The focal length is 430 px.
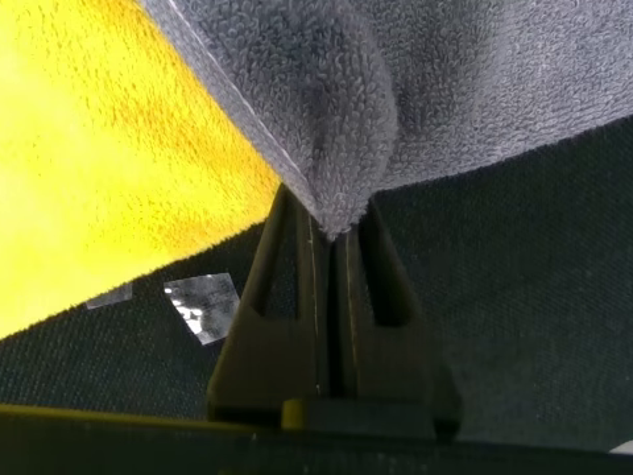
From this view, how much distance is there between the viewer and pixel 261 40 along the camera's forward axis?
0.332ft

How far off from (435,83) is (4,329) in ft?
0.46

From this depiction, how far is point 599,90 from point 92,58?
147 millimetres

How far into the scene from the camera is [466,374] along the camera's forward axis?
168 millimetres

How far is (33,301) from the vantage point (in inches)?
4.29

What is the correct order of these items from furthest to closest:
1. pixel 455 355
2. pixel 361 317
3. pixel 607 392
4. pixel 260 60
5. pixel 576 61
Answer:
1. pixel 607 392
2. pixel 455 355
3. pixel 576 61
4. pixel 260 60
5. pixel 361 317

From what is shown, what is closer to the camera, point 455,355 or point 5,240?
point 5,240

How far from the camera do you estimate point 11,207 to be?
0.330ft

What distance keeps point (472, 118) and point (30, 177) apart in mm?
124

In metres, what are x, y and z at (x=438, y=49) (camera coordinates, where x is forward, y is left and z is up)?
(0.120, -0.033, 0.052)

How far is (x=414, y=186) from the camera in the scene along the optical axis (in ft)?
0.45

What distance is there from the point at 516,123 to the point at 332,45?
0.218ft

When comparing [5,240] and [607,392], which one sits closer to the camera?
[5,240]

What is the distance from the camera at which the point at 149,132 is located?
106 millimetres

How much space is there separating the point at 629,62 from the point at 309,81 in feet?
0.34

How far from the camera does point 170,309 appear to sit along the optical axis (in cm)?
12.2

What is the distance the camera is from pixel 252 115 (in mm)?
106

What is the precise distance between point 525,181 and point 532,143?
0.01 m

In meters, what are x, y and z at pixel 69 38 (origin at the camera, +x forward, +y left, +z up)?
(0.093, 0.058, 0.046)

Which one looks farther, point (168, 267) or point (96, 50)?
point (168, 267)

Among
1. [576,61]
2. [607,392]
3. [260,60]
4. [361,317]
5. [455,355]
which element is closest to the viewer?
[361,317]

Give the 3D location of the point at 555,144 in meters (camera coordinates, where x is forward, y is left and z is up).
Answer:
(0.145, -0.077, 0.030)

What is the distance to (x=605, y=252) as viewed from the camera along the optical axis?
0.555 feet
